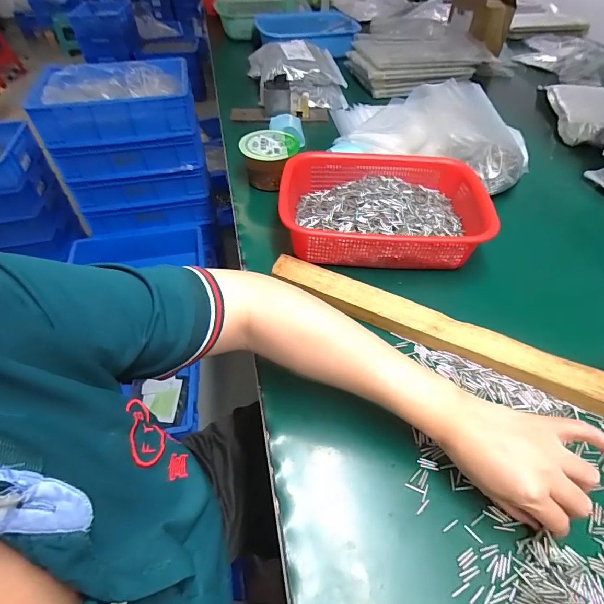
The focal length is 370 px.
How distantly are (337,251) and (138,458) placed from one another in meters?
0.345

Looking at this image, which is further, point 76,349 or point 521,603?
point 521,603

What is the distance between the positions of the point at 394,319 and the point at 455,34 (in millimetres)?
970

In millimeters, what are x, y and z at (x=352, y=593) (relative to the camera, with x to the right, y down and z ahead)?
(40, 227, 292)

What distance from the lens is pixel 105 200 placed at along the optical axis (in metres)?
1.160

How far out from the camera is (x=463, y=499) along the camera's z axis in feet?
1.100

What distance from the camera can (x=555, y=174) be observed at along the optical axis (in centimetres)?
70.9

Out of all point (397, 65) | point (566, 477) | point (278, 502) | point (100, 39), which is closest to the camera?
point (566, 477)

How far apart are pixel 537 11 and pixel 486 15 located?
1.922 ft

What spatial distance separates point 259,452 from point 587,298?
1.805ft

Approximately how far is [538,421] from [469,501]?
0.316 feet

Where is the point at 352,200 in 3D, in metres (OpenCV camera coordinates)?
(0.076, -0.153, 0.563)

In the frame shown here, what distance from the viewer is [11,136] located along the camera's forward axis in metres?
1.292

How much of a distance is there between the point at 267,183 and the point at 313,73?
0.395 m

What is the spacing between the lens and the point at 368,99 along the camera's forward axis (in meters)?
0.907

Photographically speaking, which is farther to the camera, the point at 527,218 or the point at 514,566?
the point at 527,218

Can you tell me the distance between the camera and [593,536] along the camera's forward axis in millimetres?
316

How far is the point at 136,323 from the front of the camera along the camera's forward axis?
25.4 cm

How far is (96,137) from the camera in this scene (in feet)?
3.311

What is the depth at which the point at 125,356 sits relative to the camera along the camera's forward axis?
0.833 feet

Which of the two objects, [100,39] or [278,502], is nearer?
[278,502]

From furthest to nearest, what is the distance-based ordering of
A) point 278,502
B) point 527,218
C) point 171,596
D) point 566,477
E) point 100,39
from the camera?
point 100,39
point 527,218
point 278,502
point 566,477
point 171,596

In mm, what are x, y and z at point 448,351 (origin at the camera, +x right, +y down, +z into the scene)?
(167, 56, 428)
